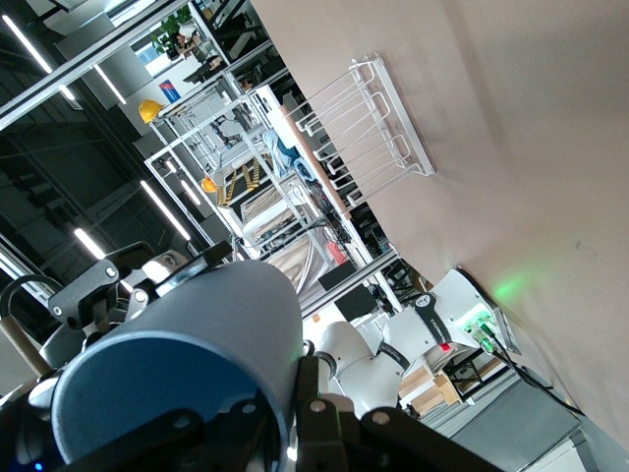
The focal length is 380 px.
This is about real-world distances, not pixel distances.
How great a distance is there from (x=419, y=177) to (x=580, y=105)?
505 millimetres

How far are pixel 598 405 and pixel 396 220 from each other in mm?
769

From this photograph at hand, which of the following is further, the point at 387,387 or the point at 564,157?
the point at 387,387

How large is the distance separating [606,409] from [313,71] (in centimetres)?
104.8

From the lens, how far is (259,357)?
0.123 meters

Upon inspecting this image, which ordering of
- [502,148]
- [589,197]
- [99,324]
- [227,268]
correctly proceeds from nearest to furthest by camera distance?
[227,268]
[99,324]
[589,197]
[502,148]

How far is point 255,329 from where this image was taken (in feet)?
0.438

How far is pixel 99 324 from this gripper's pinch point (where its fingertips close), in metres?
0.185

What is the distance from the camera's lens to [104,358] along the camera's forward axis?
13.9 centimetres

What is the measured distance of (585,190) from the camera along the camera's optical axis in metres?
0.387

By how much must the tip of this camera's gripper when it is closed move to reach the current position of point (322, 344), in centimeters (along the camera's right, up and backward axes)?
(2.4, -18.4, -70.2)

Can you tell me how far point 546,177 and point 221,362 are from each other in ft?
1.353

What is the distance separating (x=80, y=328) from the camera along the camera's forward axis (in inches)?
10.97

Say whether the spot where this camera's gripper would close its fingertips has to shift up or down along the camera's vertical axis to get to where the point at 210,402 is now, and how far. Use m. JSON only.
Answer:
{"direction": "down", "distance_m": 0.020}

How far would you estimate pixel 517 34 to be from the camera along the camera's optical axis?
1.139ft

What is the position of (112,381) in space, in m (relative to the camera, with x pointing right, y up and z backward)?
(-0.079, -0.056, -0.146)

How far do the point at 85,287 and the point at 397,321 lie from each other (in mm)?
793

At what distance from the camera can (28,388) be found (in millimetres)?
279

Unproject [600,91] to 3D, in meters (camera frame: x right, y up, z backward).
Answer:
(0.230, 0.118, -0.305)

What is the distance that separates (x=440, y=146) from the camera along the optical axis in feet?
2.092

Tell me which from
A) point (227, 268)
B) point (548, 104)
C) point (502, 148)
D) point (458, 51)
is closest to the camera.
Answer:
point (227, 268)

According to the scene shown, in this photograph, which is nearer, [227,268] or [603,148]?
[227,268]

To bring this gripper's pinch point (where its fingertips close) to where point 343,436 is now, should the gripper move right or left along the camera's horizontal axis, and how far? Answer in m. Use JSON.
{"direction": "right", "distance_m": 0.018}

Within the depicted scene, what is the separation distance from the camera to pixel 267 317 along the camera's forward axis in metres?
0.147

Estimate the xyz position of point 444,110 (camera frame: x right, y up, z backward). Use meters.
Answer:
(0.187, 0.185, -0.554)

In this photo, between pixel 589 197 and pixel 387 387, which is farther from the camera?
pixel 387 387

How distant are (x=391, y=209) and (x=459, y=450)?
1.209 m
